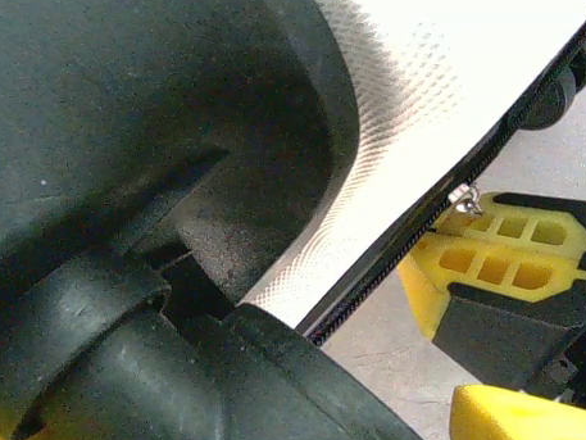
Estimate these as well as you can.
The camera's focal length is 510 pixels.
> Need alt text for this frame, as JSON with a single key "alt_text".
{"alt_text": "Close-up of a dark plastic part beside a pale textured surface edged with a black zipper, with yellow and black parts at the right."}
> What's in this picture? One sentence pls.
A close-up of a dark plastic object next to a white textured surface with a black zipper along its edge, plus some yellow and black parts on the right over a grey surface.
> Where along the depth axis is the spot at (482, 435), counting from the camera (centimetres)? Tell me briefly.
The spot at (482, 435) sits about 8.1 cm away.
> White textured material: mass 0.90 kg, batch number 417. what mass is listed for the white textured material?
0.90 kg
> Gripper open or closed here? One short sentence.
I can't tell for sure from this view whether the gripper is open or closed.
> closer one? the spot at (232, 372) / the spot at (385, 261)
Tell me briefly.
The spot at (232, 372) is in front.
